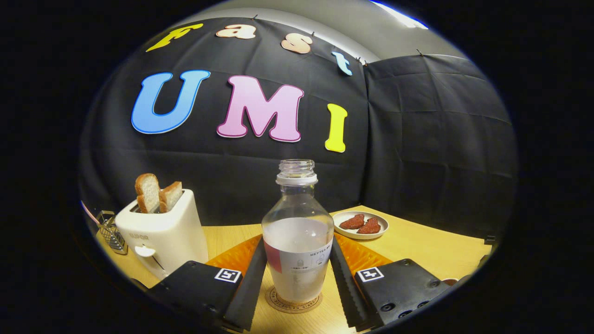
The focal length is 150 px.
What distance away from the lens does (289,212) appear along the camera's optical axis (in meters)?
0.110

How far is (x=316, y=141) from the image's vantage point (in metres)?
0.700

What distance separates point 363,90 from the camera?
946 mm

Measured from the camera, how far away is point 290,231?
103 millimetres

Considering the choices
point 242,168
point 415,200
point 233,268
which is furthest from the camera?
point 415,200

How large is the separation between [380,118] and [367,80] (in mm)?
471

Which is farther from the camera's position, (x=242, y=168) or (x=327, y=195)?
(x=327, y=195)

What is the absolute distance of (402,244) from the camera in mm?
322

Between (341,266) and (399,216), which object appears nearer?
(341,266)

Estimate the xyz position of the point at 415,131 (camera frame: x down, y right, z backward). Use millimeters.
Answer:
(-318, 748, -759)

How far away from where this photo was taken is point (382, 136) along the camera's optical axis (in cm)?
93.6

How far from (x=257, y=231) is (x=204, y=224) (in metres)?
0.212

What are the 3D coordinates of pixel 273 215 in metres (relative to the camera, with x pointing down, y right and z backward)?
(0.038, -0.023, -0.115)

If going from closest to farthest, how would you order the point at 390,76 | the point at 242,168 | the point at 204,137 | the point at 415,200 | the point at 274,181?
1. the point at 204,137
2. the point at 242,168
3. the point at 274,181
4. the point at 415,200
5. the point at 390,76

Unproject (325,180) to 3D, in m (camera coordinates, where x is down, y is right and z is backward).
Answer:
(0.043, 0.116, -0.754)

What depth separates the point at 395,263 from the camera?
2.67 inches

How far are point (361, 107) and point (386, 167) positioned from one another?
51.0 centimetres

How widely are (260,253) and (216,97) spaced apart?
0.566 m

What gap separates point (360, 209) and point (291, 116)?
588 mm

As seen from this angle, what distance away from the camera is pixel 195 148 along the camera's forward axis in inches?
15.91

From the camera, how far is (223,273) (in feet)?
0.206

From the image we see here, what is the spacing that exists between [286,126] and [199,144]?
1.139 feet

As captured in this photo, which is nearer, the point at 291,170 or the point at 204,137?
the point at 291,170
